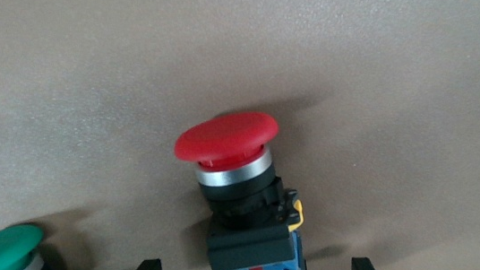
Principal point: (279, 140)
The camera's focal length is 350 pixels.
Where does the green-capped button lie, in meters, relative to the point between the gripper's closed fingertips? Use camera axes x right, y down, z forward.

(-0.101, -0.017, -0.019)

